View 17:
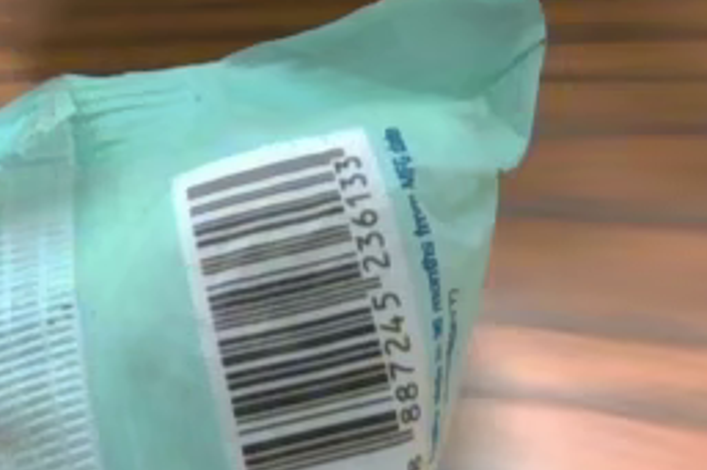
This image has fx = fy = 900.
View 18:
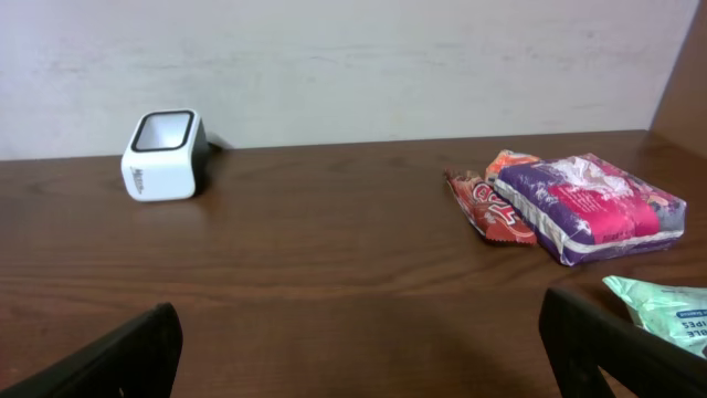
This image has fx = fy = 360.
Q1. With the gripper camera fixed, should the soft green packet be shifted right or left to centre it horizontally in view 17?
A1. right

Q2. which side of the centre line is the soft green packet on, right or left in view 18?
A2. right

